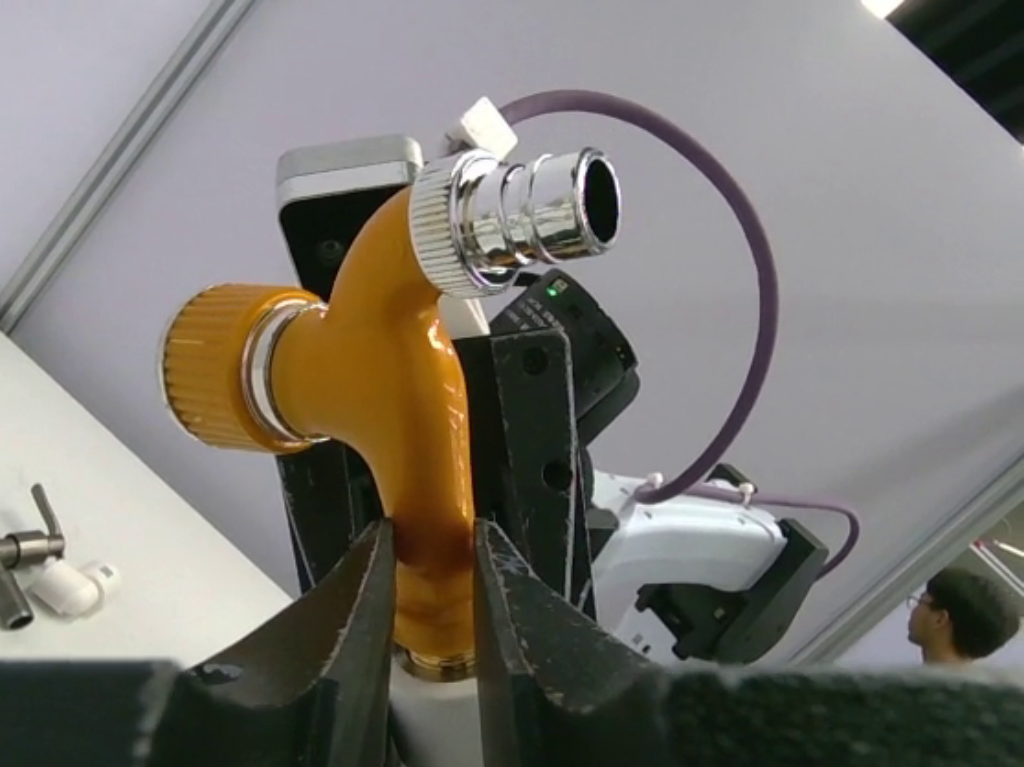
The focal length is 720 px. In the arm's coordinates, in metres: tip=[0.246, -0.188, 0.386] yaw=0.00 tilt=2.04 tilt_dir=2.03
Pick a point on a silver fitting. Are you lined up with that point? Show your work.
Silver fitting: pixel (487, 219)
Where the gripper would land if lowered vertically: (426, 541)
Gap right in the image ≈ -0.033 m (measured parallel to the ground, though from here the point appears right of the landing spot)
Gap up in the image ≈ -0.007 m (measured parallel to the ground, though from here the point appears above the landing spot)
Image right, in the arm's axes = (cos(yaw), sin(yaw)) = (cos(0.00), sin(0.00)) = (1.000, 0.000)
Image up, in the arm's axes = (-sin(yaw), cos(yaw)) = (0.000, 1.000)
Move = gap right * image right + gap up * image up = -0.033 * (1.000, 0.000) + (-0.007) * (0.000, 1.000) = (-0.033, -0.007) m
Goal = tip + move = (0.246, -0.188) + (-0.033, -0.007) = (0.213, -0.195) m
Distance to move = sqrt((-0.033)^2 + (-0.007)^2) = 0.034 m
Lined up (within 0.02 m)? 0.034 >= 0.02, so no
